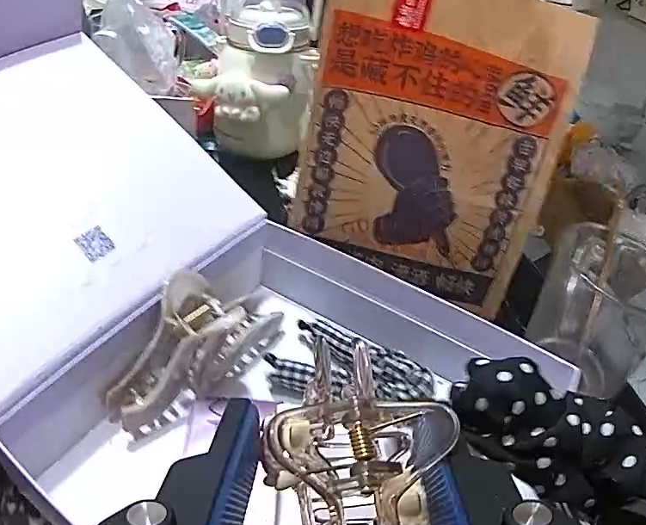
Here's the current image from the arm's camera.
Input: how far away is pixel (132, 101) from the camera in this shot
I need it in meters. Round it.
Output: 0.35 meters
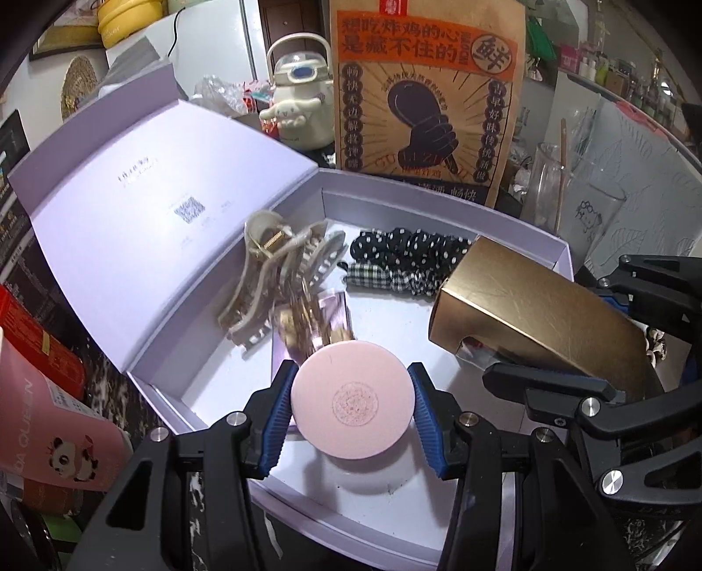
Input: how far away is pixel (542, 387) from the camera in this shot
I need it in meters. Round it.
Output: 0.07 meters
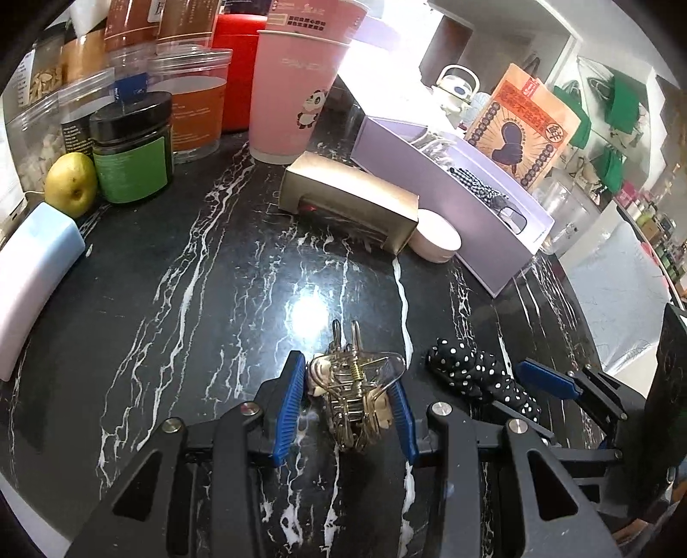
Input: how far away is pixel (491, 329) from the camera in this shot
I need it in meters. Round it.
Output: 0.19 meters
